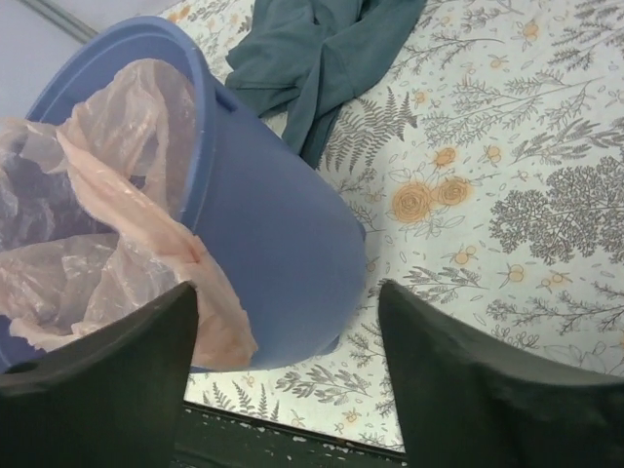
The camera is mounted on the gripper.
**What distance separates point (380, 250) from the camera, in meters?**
Depth: 0.437 m.

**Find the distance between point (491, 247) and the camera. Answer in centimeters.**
Around 38.3 cm.

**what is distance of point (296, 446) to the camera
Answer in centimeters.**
It's about 42.1 cm away.

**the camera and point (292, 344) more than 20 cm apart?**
yes

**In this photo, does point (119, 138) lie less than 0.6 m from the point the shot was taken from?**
yes

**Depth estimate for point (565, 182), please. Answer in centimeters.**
Maybe 36.7 cm.

